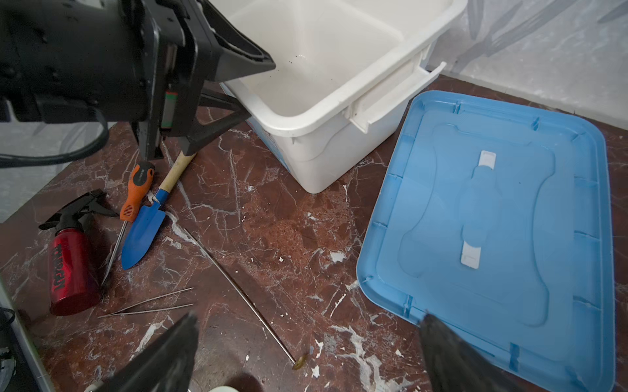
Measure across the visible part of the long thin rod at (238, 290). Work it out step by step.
Actual size ≈ 22.5 cm
Opposite edges: (191, 233), (295, 360)
Size in the image = sqrt((295 - 191)^2 + (360 - 233)^2) = 164 px
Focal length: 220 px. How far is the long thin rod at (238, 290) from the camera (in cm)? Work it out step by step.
Depth = focal length * actual size / size in the image = 220 * 22.5 / 164 = 30.2 cm
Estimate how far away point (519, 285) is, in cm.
25.0
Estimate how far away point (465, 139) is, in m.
0.33
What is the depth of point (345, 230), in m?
0.31
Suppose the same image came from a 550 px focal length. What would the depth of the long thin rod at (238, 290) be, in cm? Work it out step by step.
Depth = focal length * actual size / size in the image = 550 * 22.5 / 164 = 75.5 cm
